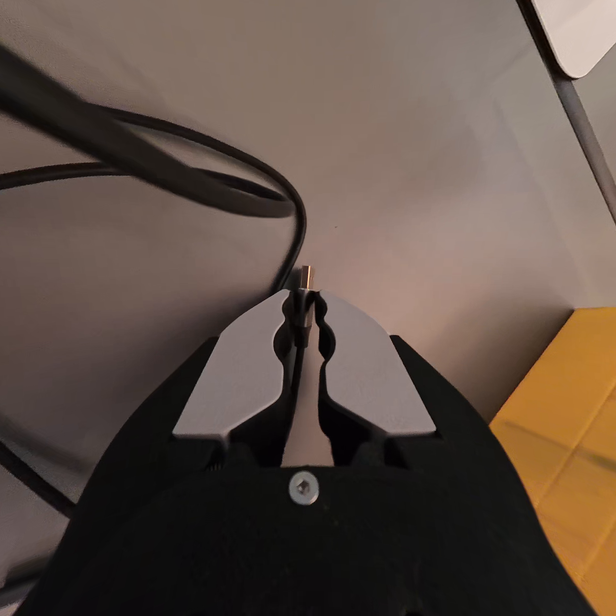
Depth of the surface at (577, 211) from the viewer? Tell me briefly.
The distance from the camera to the surface at (577, 211) is 22.8 centimeters.
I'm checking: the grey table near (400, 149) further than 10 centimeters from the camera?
Yes
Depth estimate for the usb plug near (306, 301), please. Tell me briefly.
The usb plug near (306, 301) lies at roughly 13.4 centimeters from the camera.
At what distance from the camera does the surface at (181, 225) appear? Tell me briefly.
In camera coordinates, the surface at (181, 225) has a depth of 12.8 centimeters.
